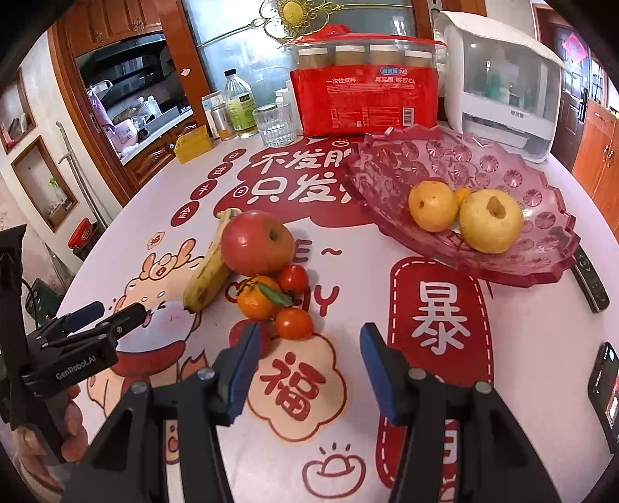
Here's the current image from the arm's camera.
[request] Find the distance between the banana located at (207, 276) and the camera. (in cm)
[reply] 21.7cm.
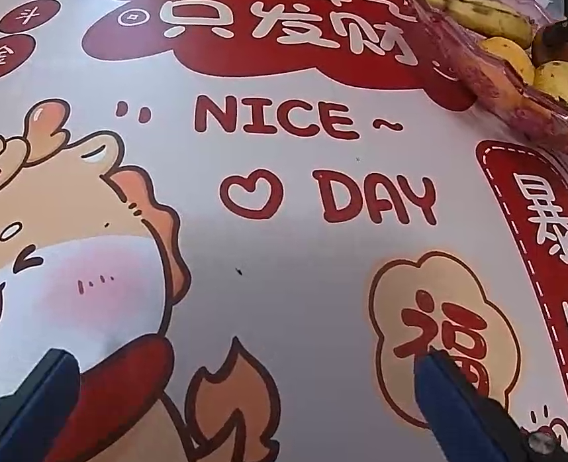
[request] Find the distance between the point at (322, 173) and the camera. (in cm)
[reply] 20.6cm.
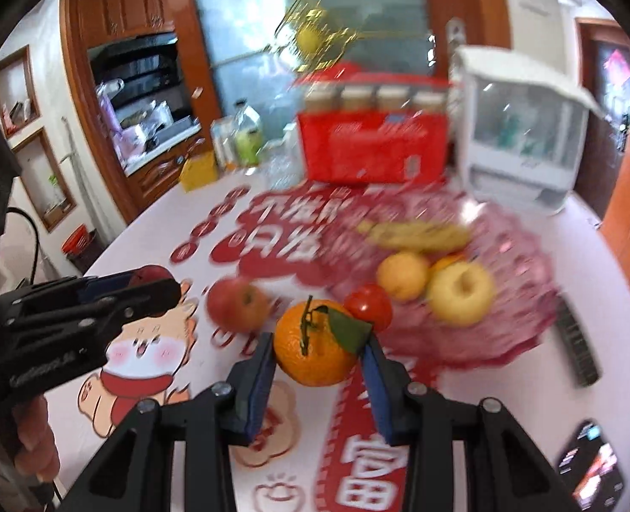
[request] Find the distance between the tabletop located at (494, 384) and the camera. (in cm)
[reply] 19.2cm.
